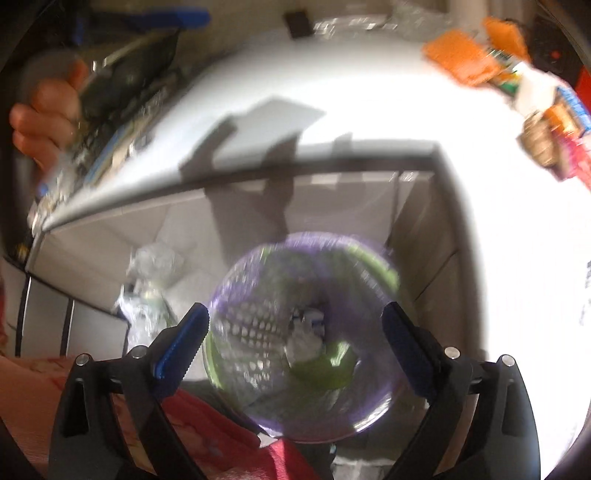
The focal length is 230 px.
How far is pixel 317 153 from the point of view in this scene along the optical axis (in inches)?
7.17

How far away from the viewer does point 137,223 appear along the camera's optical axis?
37.6cm

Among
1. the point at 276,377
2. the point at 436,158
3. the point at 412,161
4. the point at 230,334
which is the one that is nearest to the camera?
the point at 436,158

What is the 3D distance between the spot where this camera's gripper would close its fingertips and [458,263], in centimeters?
11.7

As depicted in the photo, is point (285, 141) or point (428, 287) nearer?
point (285, 141)

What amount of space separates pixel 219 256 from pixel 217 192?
0.23 m

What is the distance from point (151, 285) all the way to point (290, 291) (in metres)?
1.33

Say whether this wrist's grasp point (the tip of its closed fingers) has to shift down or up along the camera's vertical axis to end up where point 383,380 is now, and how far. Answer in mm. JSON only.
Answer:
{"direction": "down", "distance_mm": 119}

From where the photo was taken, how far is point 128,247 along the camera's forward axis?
128.9 cm

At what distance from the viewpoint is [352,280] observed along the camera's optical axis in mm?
300

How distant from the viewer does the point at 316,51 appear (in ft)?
1.03

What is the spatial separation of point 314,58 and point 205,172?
0.27 meters

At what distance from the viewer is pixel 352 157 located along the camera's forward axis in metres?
0.18

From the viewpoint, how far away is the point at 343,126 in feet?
0.55

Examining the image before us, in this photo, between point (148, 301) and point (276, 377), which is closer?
point (276, 377)

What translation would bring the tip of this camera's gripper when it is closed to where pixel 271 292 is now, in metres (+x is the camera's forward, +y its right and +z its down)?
(0.227, -0.039, 0.042)

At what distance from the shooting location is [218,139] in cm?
21.4

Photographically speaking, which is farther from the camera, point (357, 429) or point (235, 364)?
point (235, 364)

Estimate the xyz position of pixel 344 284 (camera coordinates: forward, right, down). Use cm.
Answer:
(33.0, 7.3, 6.2)

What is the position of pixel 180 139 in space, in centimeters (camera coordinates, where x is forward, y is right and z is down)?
(25.2, -15.2, -13.7)

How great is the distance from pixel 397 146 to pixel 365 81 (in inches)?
4.50

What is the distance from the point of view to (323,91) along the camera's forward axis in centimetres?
20.8

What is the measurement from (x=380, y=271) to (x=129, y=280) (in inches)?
66.99

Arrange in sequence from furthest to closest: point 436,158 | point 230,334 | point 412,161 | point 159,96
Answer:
point 159,96
point 230,334
point 412,161
point 436,158

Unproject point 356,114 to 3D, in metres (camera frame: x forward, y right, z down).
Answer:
(0.172, 0.053, -0.113)

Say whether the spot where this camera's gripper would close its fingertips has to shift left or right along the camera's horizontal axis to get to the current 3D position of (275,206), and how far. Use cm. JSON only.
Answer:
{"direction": "left", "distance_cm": 2.6}

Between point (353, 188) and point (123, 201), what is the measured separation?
0.36 m
